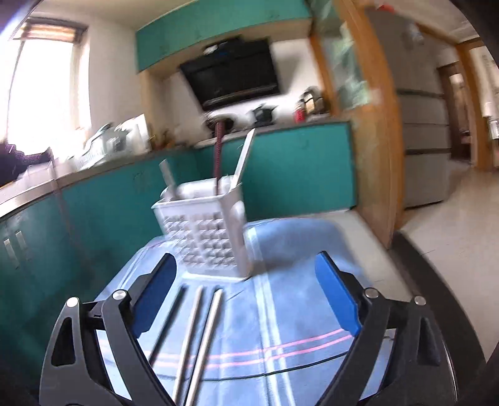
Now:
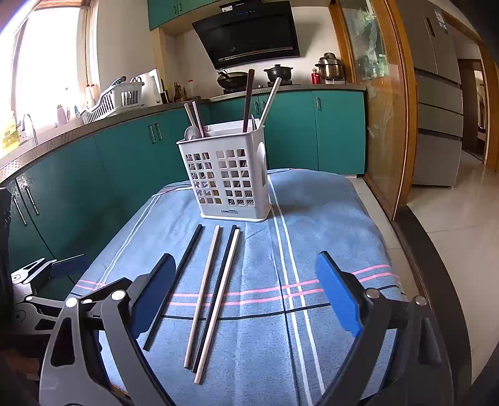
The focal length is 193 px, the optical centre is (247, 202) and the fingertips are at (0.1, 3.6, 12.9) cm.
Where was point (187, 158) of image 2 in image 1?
[166, 219]
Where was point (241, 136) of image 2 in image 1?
[216, 199]
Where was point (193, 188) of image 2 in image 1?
[175, 248]
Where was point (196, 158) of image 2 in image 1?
[175, 219]
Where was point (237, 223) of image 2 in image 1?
[220, 283]
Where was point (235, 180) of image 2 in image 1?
[215, 241]
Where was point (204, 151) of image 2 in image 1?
[182, 213]
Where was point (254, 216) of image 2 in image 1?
[237, 275]
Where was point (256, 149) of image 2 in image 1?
[232, 210]
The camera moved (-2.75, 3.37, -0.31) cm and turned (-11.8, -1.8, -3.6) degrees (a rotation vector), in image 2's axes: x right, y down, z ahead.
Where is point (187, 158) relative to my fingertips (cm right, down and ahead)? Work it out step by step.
In image 1: (166, 219)
Lens distortion: too large to triangulate
Estimated depth: about 31.7 cm
Right of the camera: about -10.3 cm
Down from the camera: about -7.6 cm
Offset = (right, down, depth) - fingertips = (-10.3, -7.6, 31.7) - (0.1, 3.6, 12.9) = (-10.4, -11.2, 18.8) cm
Is that point where the fingertips would close? no
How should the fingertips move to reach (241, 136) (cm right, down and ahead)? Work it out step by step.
In image 1: (216, 199)
Lens distortion: too large to triangulate
Estimated depth: about 26.2 cm
Right of the camera: about -0.7 cm
Down from the camera: about -9.4 cm
Offset = (right, down, depth) - fingertips = (-0.7, -9.4, 26.2) - (0.1, 3.6, 12.9) = (-0.8, -13.0, 13.3) cm
Is that point where the fingertips would close? no
